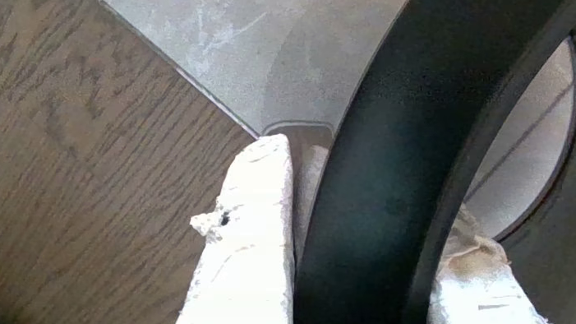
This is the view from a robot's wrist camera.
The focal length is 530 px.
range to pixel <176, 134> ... 0.496 metres.
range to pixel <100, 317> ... 0.520 metres.
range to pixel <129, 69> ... 0.501 metres.
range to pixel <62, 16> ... 0.509 metres.
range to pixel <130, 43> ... 0.499 metres.
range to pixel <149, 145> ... 0.501 metres.
